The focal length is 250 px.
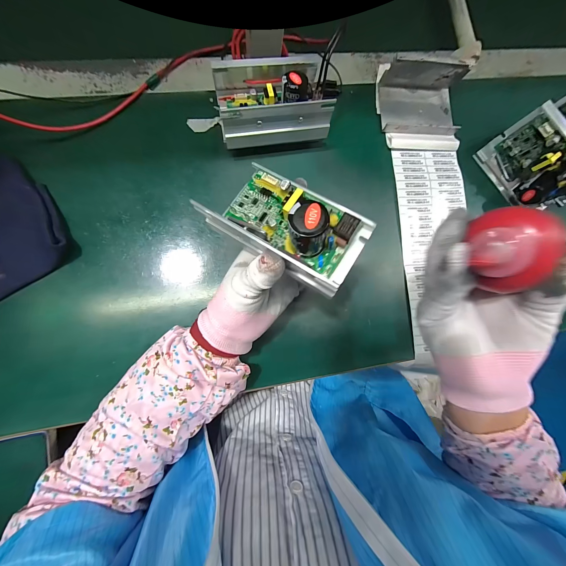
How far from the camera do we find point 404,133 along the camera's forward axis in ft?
1.164

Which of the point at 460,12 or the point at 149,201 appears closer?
the point at 149,201

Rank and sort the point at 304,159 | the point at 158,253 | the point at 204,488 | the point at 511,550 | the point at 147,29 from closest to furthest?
1. the point at 511,550
2. the point at 204,488
3. the point at 158,253
4. the point at 304,159
5. the point at 147,29

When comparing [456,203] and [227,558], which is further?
[456,203]

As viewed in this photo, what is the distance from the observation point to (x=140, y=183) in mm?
315

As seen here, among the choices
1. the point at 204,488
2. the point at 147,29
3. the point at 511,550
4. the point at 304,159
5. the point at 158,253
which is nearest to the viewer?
the point at 511,550

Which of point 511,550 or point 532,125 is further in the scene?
point 532,125

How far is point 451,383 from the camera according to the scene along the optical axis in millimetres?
208

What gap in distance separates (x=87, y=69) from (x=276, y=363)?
1.472ft

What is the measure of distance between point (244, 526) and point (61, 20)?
697 mm

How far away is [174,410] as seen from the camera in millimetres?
233

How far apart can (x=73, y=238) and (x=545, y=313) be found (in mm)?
459

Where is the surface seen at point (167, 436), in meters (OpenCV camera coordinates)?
(-0.111, 0.149, 0.240)

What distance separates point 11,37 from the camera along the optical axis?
33.8 centimetres

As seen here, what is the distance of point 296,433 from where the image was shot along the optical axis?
0.304 meters

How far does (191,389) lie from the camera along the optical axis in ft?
0.775

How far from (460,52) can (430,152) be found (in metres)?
0.164

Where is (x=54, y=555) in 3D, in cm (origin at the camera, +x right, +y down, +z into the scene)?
(-16.7, 19.8, 18.1)

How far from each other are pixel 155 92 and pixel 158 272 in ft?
0.790

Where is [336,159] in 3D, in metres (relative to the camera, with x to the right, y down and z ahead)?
(0.076, -0.175, 0.351)

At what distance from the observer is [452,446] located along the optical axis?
0.241 meters

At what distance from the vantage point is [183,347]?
0.239m

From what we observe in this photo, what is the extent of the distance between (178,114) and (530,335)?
17.22 inches
